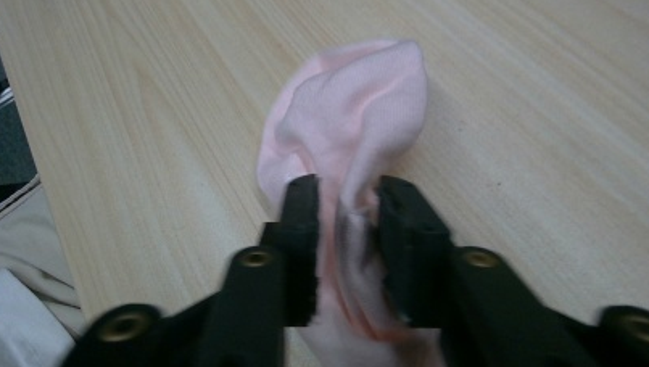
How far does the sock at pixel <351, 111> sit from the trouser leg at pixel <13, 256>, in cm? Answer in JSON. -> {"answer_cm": 24.2}
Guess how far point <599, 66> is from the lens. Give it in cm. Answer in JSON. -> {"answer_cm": 13.8}
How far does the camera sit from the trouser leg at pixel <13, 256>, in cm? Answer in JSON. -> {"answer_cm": 21.7}
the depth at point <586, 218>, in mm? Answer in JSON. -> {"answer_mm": 122}
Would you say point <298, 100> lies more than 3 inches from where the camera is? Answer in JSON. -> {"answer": true}
